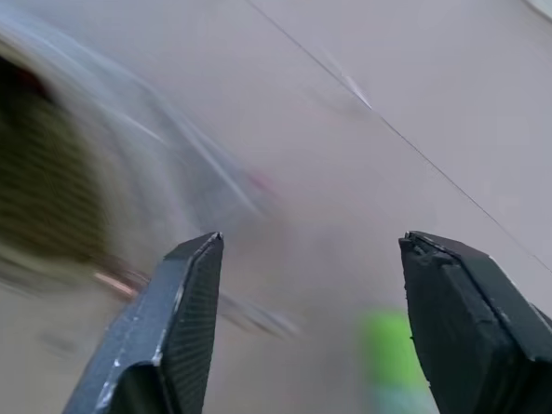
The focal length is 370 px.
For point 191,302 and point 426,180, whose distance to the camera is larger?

point 426,180

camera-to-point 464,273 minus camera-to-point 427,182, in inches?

-6.8

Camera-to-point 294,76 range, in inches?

10.5

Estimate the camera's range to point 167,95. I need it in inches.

9.2

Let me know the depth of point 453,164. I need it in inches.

10.1

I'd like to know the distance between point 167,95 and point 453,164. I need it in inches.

7.8

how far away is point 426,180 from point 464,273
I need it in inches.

7.4

